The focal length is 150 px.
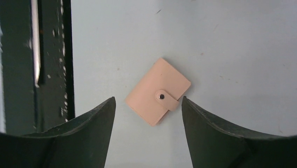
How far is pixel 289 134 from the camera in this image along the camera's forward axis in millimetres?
287

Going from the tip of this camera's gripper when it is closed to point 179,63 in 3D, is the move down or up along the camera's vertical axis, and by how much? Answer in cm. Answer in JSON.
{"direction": "up", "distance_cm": 5.7}

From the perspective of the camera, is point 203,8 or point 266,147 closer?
point 266,147

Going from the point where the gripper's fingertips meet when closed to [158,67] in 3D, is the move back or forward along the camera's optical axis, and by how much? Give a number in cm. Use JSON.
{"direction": "forward", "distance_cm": 12.2}

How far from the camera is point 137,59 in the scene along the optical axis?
28.8 centimetres

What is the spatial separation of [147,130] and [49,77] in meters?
0.213

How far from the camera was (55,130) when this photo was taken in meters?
0.073

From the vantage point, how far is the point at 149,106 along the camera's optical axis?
0.262 meters

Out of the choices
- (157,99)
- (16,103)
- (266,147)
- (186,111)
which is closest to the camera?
(266,147)

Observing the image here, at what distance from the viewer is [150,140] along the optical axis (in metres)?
0.288

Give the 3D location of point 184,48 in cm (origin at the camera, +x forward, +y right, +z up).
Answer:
(28.7, 6.6, 6.8)

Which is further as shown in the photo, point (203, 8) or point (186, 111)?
point (203, 8)

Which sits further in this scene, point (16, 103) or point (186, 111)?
point (16, 103)

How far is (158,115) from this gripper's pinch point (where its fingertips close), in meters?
0.120

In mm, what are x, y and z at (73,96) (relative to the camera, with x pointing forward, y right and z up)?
(289, -147, -23)

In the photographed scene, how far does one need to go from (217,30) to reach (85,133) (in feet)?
0.963

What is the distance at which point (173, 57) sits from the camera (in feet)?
0.942

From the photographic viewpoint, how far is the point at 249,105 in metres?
0.287

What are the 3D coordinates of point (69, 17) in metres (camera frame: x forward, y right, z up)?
(0.290, -0.156, 0.129)

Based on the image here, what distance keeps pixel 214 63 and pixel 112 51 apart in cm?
19.6

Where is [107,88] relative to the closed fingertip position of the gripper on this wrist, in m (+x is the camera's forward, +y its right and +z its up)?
(0.139, -0.079, 0.008)

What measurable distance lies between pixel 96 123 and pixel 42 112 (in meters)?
0.258

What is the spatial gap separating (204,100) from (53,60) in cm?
29.9

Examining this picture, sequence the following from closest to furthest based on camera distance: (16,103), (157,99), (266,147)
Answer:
(266,147), (157,99), (16,103)

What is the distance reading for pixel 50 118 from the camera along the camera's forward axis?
0.938 ft

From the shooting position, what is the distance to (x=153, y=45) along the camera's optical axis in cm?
28.7

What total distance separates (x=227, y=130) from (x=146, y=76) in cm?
20.7
